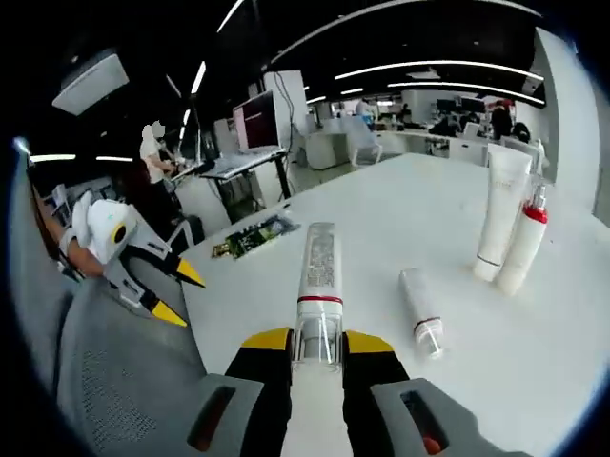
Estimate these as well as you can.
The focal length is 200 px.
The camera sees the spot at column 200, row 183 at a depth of 1.460 m.
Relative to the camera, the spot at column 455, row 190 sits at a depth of 0.479 m.
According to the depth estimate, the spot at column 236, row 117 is 0.752 m from the camera.
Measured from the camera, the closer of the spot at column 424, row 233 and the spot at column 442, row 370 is the spot at column 442, row 370.
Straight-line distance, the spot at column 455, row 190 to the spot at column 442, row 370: 0.516 m.
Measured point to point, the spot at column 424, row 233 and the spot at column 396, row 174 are 0.384 m apart.
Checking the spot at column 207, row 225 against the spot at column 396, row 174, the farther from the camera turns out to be the spot at column 207, row 225.
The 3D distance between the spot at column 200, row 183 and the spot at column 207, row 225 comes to 0.383 m.
